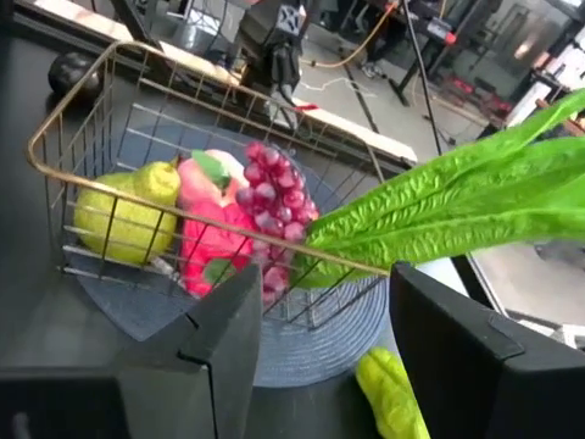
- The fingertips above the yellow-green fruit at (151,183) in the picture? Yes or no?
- No.
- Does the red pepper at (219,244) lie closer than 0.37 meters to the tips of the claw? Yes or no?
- Yes.
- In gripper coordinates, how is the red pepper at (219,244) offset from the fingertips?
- Left 0.073 meters / down 0.080 meters / forward 0.200 meters.
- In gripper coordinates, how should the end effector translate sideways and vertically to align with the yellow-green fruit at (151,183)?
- Left 0.120 meters / down 0.026 meters.
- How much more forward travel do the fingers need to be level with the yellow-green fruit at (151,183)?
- About 0.193 meters.
